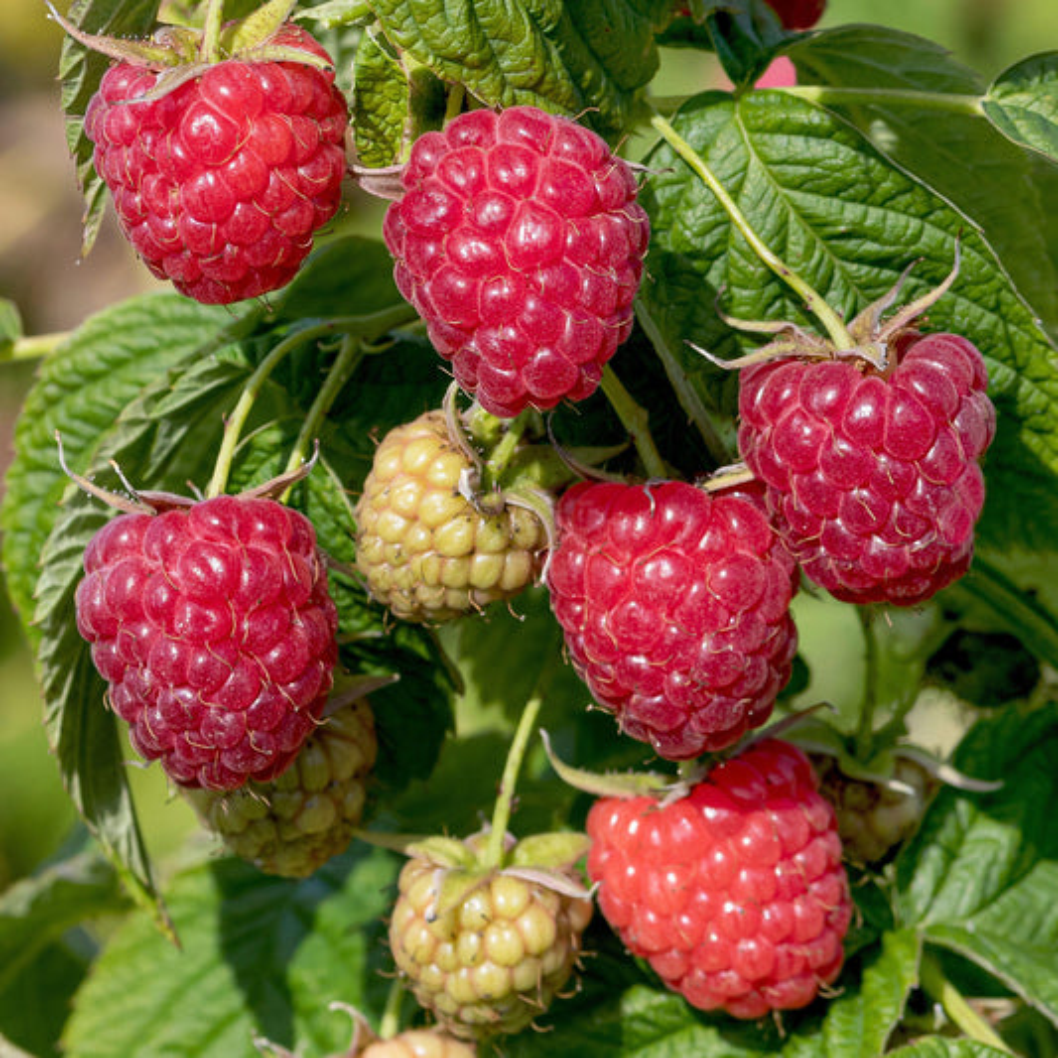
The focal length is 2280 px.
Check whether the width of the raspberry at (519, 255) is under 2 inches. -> yes
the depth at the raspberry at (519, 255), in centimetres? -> 17.9 centimetres
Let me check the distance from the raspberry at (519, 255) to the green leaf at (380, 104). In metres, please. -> 0.021 metres
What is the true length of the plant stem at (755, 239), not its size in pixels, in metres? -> 0.025 metres
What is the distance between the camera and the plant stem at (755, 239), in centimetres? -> 19.9 centimetres
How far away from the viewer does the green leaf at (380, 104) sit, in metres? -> 0.190 metres
